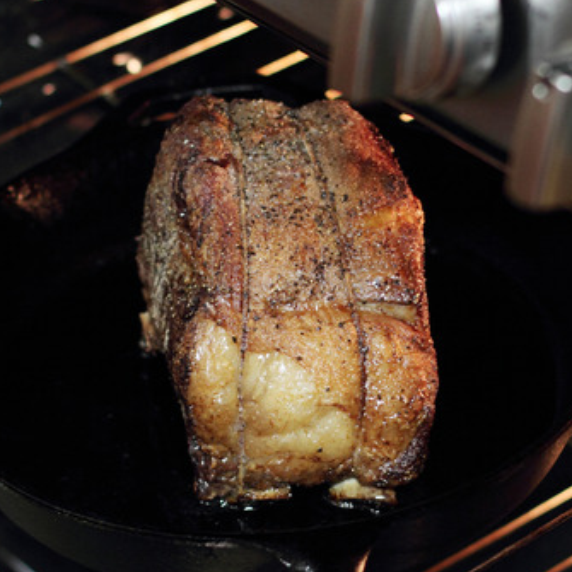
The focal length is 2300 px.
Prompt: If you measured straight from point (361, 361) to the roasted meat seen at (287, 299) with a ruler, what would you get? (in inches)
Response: 1.5 inches

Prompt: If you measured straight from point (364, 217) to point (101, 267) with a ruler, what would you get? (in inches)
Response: 7.1 inches

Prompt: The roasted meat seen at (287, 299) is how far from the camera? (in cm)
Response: 91.6 centimetres

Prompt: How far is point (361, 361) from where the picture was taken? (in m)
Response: 0.909 metres

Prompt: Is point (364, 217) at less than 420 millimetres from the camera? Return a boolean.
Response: false

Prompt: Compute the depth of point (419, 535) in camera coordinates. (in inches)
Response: 33.9 inches

